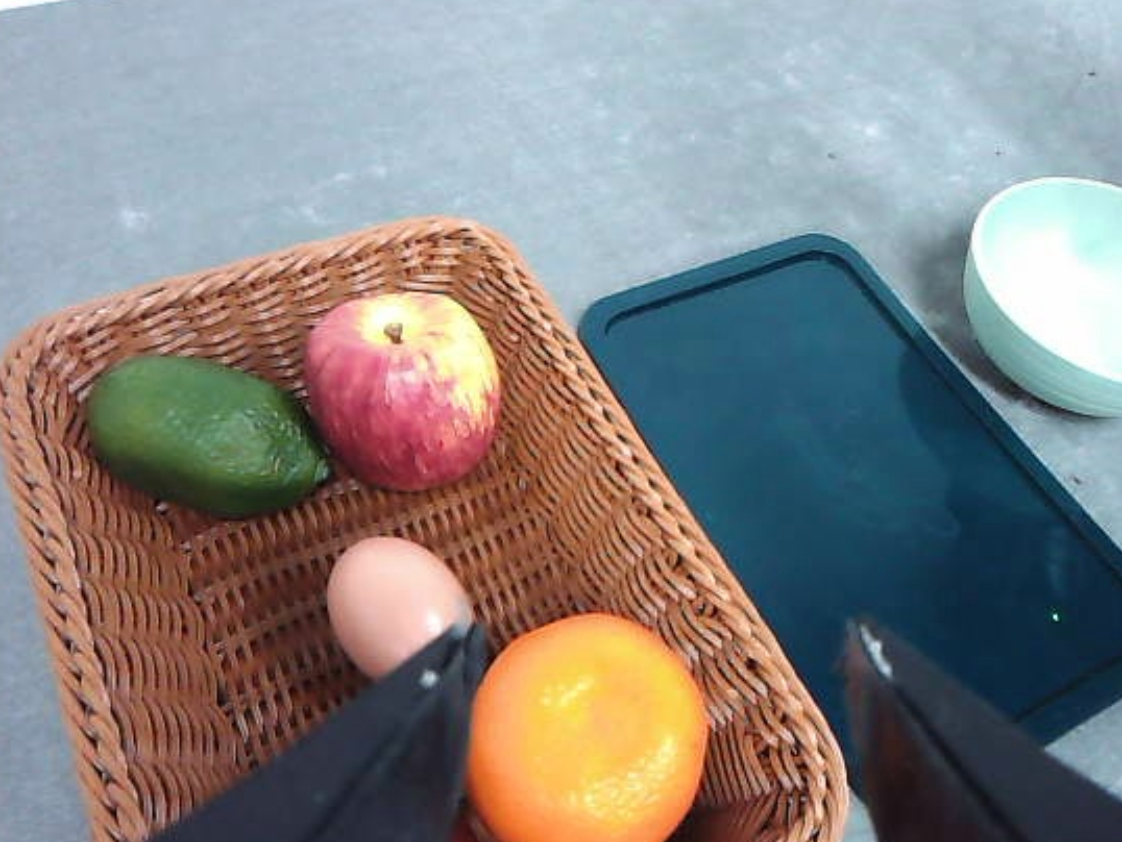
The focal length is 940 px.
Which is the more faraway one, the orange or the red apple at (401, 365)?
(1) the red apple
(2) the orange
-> 1
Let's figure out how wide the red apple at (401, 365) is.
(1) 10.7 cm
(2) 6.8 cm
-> 2
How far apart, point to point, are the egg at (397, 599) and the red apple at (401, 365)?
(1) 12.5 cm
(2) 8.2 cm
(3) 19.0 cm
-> 2
